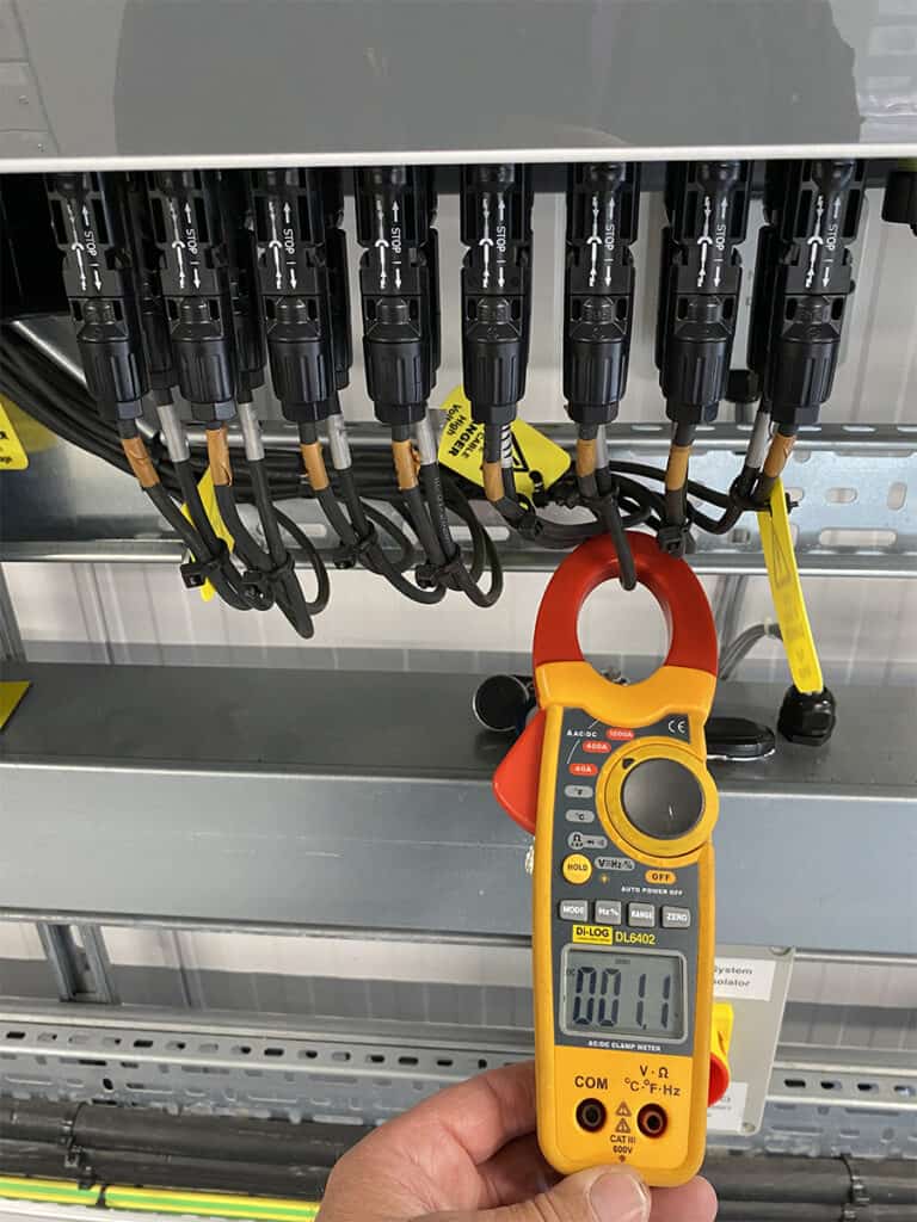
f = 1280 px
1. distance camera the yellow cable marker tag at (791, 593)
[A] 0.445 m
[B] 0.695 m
[A]
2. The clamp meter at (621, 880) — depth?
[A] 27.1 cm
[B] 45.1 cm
[B]
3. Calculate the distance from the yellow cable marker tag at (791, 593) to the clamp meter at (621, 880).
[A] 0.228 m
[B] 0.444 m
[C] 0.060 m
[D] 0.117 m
[D]
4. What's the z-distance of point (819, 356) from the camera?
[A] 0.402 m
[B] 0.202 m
[A]
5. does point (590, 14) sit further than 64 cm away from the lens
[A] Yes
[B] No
[B]
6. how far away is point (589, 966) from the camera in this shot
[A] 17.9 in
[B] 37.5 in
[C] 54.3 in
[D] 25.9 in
[A]
